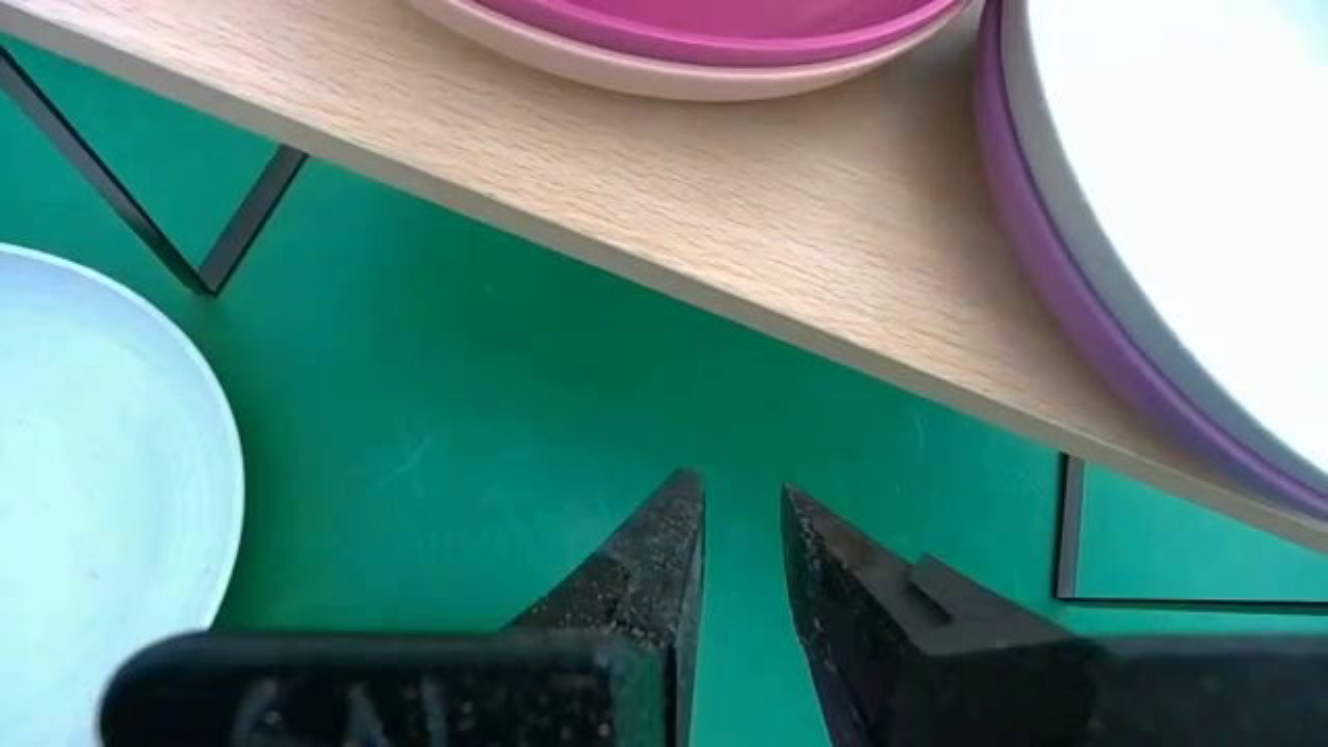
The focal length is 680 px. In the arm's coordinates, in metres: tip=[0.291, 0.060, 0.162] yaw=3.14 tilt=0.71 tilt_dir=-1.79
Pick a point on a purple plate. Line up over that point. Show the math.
Purple plate: pixel (1142, 384)
Spot straight below the gripper: (616, 559)
Offset right in the picture ≈ 0.092 m
Offset up in the picture ≈ 0.026 m
Picture right, in the arm's axes = (cos(yaw), sin(yaw)) = (cos(3.14), sin(3.14)) = (-1.000, 0.002)
Picture up, in the arm's axes = (-sin(yaw), cos(yaw)) = (-0.002, -1.000)
Move = offset right · picture right + offset up · picture up = 0.092 · (-1.000, 0.002) + 0.026 · (-0.002, -1.000) = (-0.092, -0.026) m
New position = tip + move = (0.291, 0.060) + (-0.092, -0.026) = (0.199, 0.034) m
Distance to move = √((-0.092)² + (-0.026)²) = 0.096 m
Already lined up (within 0.02 m)? 0.096 ≥ 0.02, so no
